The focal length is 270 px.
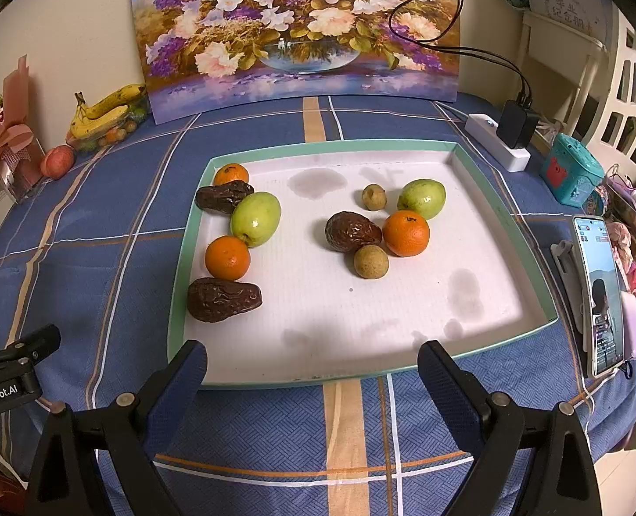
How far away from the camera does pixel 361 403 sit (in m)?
0.16

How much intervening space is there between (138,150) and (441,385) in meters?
0.49

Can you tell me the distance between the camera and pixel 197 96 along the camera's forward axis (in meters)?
0.39

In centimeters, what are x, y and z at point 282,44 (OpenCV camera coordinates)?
(-5.6, -35.7, 34.2)

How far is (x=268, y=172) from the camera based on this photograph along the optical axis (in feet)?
0.94

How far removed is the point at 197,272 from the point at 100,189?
0.926 ft

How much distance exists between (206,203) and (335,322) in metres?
0.15

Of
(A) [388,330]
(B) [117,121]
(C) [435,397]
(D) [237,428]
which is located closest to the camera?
(C) [435,397]

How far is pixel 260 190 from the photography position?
27.0 centimetres

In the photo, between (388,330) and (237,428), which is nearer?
(237,428)

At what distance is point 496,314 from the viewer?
18.3 cm

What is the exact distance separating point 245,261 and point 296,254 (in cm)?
4.4

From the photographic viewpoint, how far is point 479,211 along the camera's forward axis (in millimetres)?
245

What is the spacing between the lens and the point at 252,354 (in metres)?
0.18

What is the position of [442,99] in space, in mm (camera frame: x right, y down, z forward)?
(239, -304, 410)

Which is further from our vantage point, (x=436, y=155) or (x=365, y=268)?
(x=436, y=155)

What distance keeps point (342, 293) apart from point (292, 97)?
0.38 m

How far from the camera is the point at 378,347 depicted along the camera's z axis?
0.18 meters

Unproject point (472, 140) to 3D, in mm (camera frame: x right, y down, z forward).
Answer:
(239, -182, 337)

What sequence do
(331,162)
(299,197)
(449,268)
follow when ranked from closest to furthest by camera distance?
(449,268)
(299,197)
(331,162)

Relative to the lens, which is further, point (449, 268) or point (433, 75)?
point (433, 75)

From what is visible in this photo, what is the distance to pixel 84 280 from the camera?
21.5cm

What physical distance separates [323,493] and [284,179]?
28.1 centimetres
